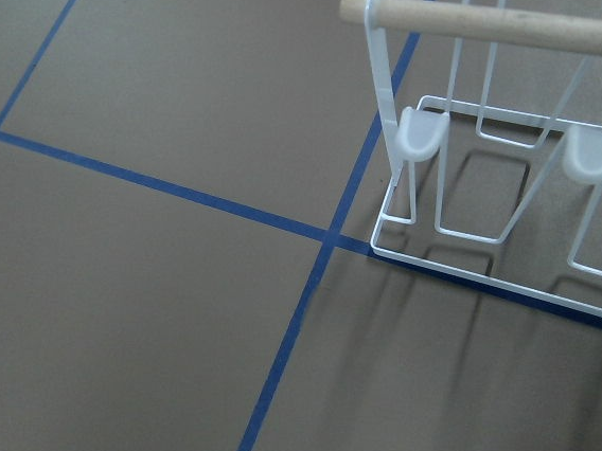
est. distance the surface at (x=355, y=76) to the surface at (x=306, y=330): 8.7 in
est. distance the surface at (x=490, y=125) to the surface at (x=571, y=413): 8.1 in
est. distance the surface at (x=319, y=60) to the surface at (x=568, y=223): 9.7 in
camera-to-surface at (x=319, y=60) distance: 17.3 in
the surface at (x=306, y=330) camera depth: 14.0 in
the surface at (x=490, y=125) depth: 14.5 in
the surface at (x=568, y=223) depth (from camera): 13.0 in
the surface at (x=355, y=76) range from camera: 16.6 in
